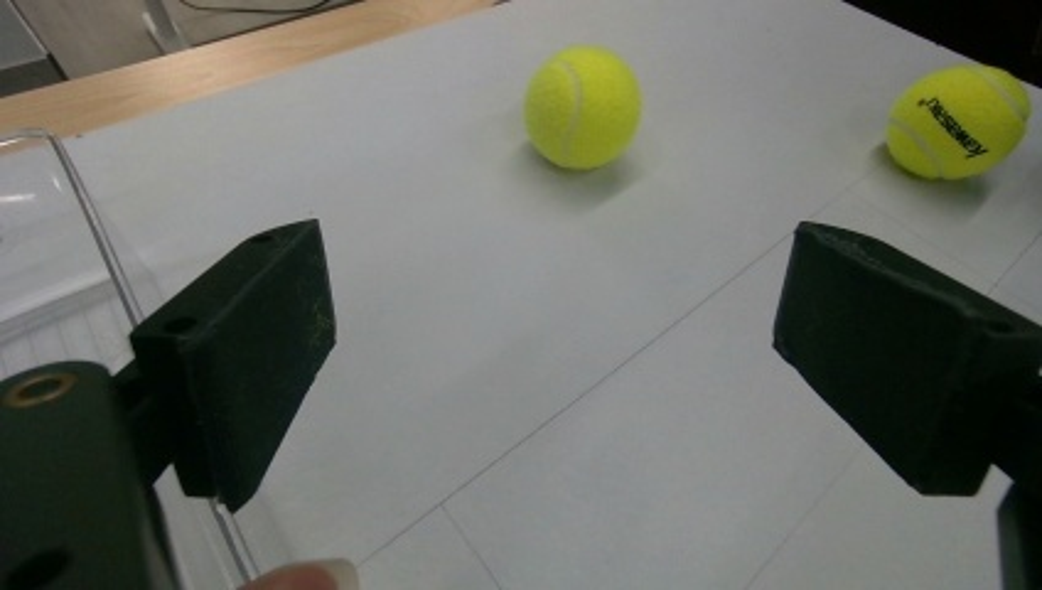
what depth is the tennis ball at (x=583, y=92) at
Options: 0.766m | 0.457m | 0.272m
0.272m
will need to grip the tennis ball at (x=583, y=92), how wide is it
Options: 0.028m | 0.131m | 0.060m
0.060m
